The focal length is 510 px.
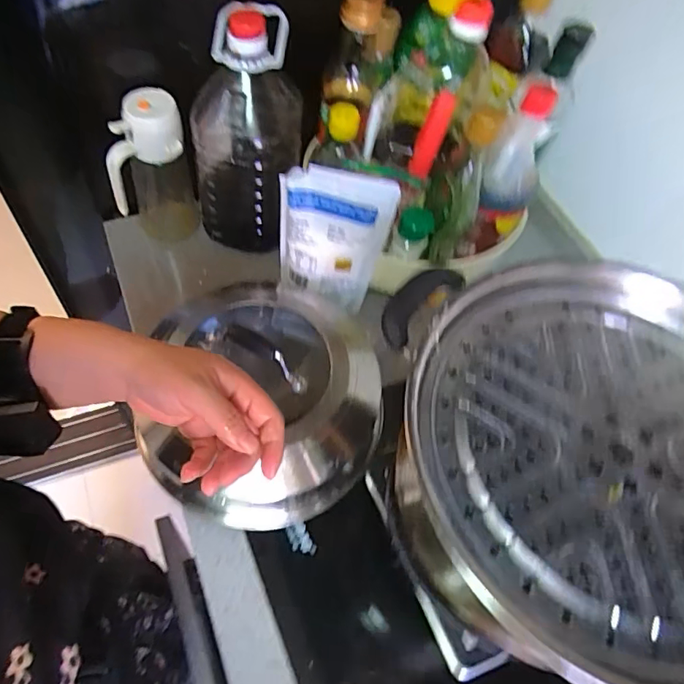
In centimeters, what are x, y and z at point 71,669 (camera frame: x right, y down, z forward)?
(-16.7, 20.3, 29.3)

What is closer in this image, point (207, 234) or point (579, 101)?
point (579, 101)

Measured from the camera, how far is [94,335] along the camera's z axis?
0.355 meters

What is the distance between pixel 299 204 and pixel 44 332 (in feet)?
0.938

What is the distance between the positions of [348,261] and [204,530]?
0.322m

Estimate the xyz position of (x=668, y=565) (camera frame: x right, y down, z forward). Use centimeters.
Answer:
(19.4, 13.5, 33.0)

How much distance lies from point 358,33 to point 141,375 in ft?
1.376

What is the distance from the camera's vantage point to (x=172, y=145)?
1.897 ft

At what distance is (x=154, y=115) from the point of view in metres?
0.562

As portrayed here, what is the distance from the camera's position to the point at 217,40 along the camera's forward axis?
1.740ft

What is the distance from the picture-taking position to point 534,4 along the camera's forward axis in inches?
22.54

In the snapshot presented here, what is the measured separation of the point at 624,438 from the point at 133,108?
1.837ft

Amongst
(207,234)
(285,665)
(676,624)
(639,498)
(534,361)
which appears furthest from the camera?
(207,234)

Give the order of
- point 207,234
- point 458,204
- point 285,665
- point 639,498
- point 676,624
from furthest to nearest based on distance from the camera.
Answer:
point 207,234, point 458,204, point 285,665, point 639,498, point 676,624

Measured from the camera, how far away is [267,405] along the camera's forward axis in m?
0.362

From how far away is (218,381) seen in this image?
1.143 ft

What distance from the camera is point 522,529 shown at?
12.77 inches

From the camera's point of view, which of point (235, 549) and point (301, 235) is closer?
point (235, 549)

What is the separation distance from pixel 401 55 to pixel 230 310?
35.4 centimetres

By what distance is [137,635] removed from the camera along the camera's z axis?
0.398 meters

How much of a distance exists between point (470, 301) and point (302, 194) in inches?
8.82

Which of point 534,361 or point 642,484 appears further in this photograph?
point 534,361

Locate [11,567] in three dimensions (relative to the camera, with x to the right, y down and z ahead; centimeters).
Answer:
(-18.5, 12.6, 26.4)
